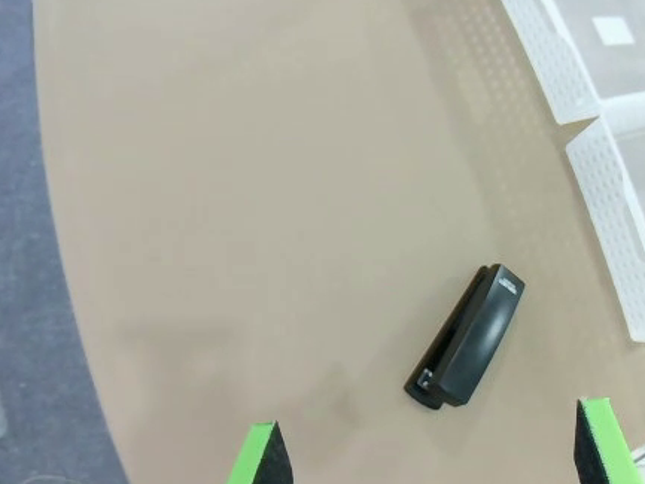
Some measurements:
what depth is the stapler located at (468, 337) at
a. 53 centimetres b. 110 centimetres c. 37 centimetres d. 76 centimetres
c
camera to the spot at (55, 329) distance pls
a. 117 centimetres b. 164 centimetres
a
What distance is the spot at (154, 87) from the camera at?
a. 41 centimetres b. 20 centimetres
a
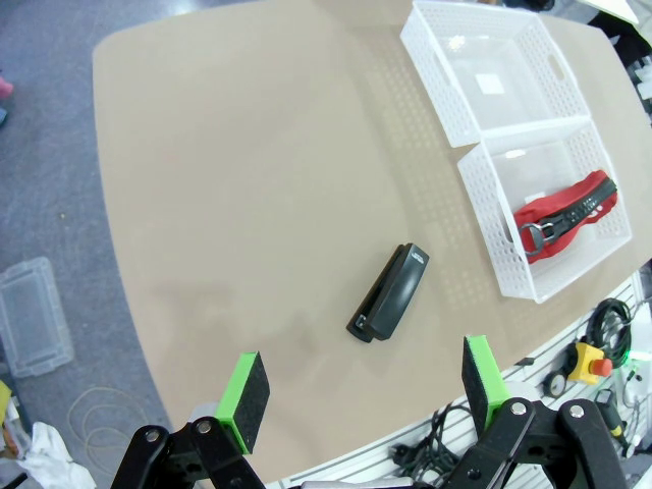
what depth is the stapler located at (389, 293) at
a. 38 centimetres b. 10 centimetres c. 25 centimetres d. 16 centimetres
a
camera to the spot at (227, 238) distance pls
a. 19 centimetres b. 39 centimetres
b
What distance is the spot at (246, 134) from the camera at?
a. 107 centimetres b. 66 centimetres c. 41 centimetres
c
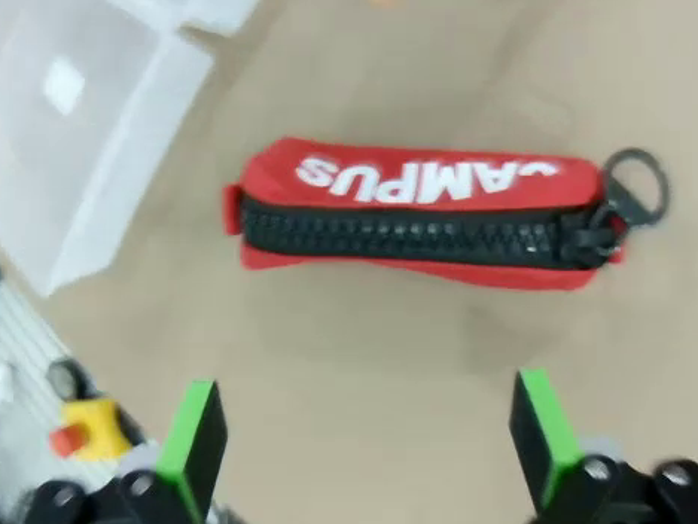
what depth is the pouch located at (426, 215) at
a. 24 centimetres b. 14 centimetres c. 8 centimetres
a
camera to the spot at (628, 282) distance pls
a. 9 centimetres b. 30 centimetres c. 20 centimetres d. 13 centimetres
b
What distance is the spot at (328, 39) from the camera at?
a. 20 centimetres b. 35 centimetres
b
